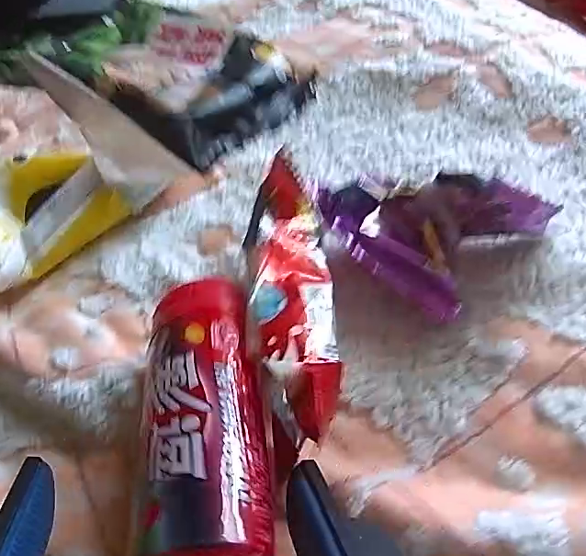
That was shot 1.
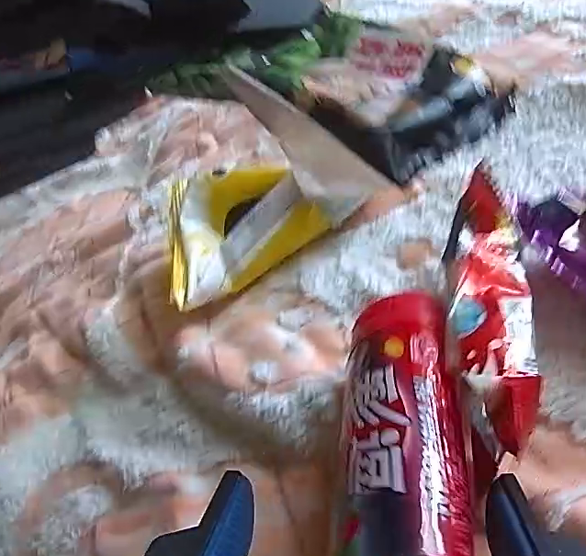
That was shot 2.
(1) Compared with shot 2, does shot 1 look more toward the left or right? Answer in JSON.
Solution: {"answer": "right"}
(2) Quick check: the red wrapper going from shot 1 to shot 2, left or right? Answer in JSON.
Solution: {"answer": "right"}
